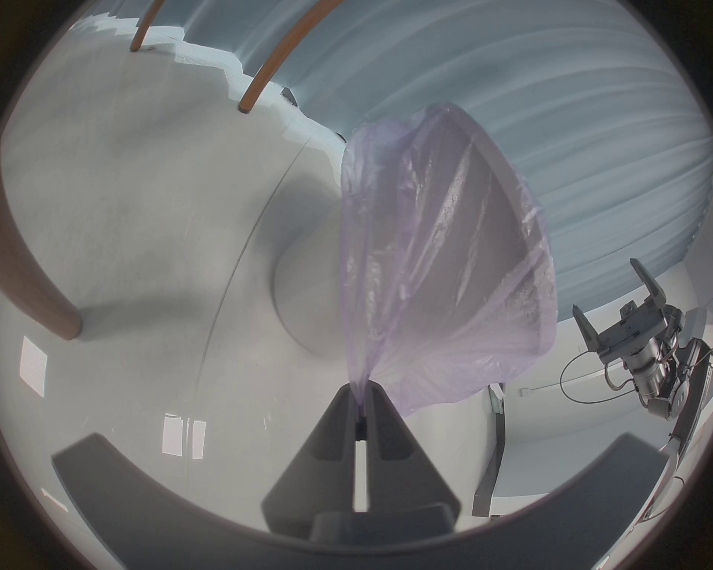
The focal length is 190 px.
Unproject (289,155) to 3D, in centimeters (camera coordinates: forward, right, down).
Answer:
(32.8, -13.6, -26.4)

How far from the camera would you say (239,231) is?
211mm

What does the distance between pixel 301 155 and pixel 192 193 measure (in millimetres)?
267

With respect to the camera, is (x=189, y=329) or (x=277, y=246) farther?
(x=277, y=246)

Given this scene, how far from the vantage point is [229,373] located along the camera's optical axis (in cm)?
15.8

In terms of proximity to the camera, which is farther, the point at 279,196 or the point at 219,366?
the point at 279,196

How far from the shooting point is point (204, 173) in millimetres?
186

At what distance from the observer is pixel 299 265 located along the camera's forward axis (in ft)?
0.636

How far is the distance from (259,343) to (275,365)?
32 mm

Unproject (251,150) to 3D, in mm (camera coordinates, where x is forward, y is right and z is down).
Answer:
(255, -177, -227)

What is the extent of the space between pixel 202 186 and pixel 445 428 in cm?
77.8

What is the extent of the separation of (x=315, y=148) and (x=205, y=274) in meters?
0.416

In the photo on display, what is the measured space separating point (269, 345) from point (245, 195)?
20.4 centimetres

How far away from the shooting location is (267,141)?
29.0 centimetres

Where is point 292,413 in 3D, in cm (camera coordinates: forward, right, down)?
(19.1, -7.4, 14.7)

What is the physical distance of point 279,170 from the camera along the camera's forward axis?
0.296 meters

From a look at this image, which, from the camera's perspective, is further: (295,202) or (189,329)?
(295,202)

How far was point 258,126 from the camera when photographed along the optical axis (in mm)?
281

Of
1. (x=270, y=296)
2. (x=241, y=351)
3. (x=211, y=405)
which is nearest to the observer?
(x=211, y=405)

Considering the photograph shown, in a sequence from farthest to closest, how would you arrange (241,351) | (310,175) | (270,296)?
(310,175), (270,296), (241,351)

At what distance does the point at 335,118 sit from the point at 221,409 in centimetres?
60.5

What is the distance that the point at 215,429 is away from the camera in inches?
4.95

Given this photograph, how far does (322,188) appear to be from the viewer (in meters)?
0.381
